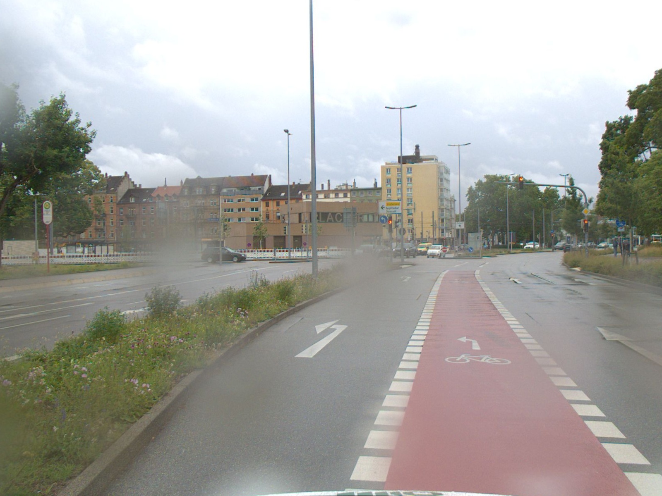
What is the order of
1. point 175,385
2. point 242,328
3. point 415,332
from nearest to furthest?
1. point 175,385
2. point 242,328
3. point 415,332

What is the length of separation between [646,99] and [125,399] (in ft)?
251

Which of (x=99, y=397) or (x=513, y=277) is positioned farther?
(x=513, y=277)

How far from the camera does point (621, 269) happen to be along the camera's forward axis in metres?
30.6

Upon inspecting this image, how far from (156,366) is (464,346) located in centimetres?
491

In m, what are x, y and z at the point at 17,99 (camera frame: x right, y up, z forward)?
(-17.08, 7.76, 37.09)

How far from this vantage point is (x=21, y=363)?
768cm

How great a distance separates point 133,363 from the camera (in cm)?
722

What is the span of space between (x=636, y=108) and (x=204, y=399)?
7642 centimetres

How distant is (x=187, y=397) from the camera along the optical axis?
670cm

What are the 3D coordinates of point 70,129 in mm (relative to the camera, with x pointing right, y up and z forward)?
(-15019, 6560, 39146)

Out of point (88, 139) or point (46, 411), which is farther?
point (88, 139)

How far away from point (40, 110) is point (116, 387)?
36738mm

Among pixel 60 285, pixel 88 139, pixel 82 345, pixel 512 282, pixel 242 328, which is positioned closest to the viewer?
pixel 82 345

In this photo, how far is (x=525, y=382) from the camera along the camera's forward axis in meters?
7.67

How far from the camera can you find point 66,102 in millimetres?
38876

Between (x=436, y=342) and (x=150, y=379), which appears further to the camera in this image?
(x=436, y=342)

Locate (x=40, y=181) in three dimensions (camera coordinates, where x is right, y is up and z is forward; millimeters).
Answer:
(-16732, 3668, 39135)

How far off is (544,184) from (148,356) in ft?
133

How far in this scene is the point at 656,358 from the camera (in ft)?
30.6

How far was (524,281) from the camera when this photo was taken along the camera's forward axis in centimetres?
2899

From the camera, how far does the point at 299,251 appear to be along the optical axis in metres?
76.7

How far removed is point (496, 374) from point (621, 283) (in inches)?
986
